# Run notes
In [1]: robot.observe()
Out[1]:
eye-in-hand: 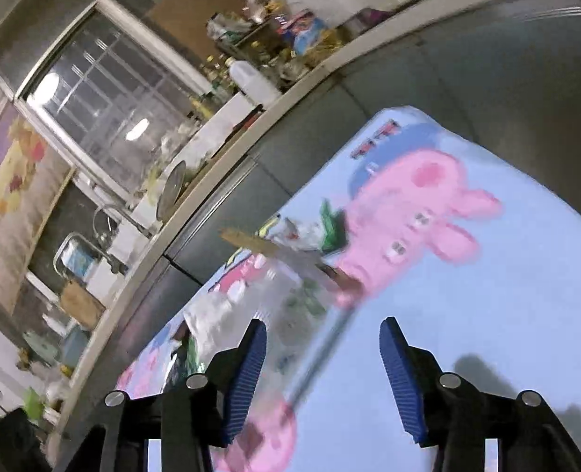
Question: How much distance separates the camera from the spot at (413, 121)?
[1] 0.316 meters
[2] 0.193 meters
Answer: [1]

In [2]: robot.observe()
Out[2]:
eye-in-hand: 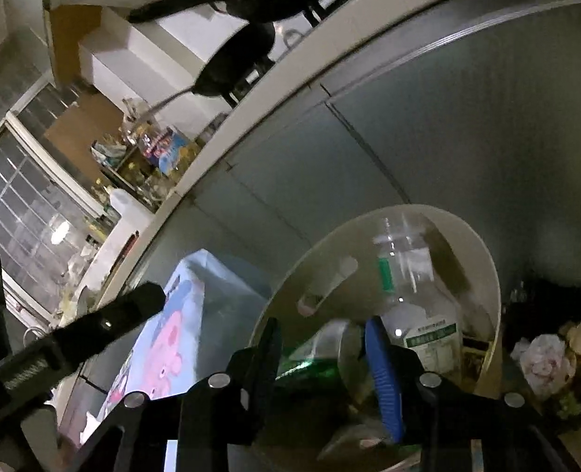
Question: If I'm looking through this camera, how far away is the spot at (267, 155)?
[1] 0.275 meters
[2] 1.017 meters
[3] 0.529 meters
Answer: [3]

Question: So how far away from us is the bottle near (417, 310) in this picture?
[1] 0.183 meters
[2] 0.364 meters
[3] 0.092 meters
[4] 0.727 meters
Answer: [1]

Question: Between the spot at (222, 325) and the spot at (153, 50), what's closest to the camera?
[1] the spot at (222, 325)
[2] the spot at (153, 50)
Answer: [1]

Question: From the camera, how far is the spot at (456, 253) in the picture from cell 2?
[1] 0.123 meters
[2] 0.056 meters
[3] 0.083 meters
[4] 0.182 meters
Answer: [4]

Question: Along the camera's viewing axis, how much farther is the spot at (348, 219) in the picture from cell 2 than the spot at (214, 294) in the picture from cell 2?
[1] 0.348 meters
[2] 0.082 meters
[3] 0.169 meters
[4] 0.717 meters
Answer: [3]

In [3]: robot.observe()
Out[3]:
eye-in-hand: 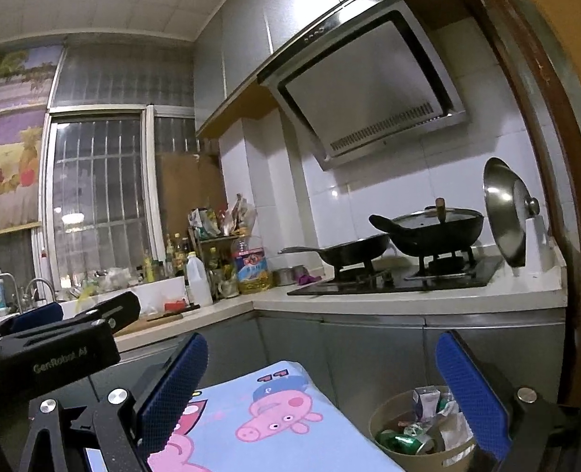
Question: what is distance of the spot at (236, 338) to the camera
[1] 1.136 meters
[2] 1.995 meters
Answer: [1]

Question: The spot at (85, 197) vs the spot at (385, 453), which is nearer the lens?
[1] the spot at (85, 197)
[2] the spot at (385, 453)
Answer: [2]

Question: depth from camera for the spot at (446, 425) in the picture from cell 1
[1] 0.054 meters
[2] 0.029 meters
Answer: [1]

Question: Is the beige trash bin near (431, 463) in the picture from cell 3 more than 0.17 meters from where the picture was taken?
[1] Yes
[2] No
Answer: [1]

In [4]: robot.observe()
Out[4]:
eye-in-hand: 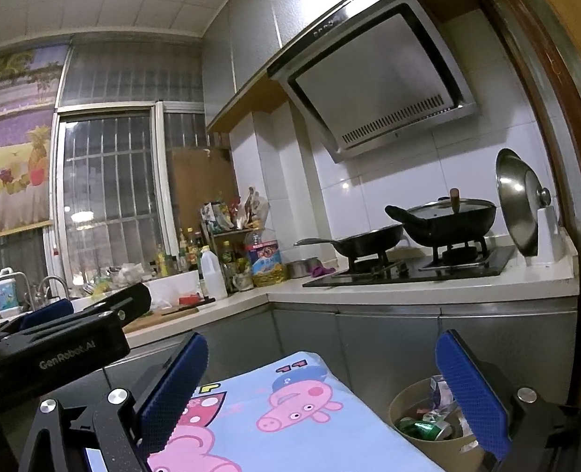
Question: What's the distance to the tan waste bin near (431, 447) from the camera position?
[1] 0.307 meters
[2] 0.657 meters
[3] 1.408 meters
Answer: [1]

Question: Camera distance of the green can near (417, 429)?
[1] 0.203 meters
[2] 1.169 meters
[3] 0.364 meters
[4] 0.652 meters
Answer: [3]

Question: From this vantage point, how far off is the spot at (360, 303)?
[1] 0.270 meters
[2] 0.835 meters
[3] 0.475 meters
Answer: [2]

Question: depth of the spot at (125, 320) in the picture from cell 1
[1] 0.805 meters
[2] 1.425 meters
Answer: [1]

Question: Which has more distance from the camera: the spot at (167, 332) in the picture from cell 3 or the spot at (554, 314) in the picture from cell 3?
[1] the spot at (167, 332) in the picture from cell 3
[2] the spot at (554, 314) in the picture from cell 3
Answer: [1]

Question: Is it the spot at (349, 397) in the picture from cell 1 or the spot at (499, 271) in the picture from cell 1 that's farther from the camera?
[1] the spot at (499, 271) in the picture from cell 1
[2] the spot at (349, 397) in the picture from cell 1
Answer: [2]

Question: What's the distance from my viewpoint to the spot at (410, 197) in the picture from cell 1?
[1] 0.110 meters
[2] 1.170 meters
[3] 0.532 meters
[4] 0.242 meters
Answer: [4]

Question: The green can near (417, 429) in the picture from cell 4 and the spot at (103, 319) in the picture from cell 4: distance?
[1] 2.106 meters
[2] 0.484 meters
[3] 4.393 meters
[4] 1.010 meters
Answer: [2]

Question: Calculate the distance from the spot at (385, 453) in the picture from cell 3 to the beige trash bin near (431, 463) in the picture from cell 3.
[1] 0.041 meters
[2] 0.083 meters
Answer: [2]

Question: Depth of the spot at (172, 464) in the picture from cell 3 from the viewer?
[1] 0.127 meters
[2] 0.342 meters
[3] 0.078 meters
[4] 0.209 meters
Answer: [2]

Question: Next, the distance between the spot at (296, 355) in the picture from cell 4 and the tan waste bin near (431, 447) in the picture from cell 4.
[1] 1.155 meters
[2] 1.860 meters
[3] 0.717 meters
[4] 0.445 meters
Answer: [4]

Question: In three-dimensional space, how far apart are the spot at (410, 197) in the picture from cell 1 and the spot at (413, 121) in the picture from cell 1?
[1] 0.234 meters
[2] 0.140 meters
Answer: [2]

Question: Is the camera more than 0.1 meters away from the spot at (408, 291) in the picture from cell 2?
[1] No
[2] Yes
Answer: [2]

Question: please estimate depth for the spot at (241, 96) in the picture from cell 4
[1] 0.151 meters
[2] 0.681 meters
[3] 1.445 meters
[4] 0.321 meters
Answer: [3]

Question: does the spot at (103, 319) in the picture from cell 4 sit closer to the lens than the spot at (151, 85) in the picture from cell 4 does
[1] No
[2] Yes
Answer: [2]

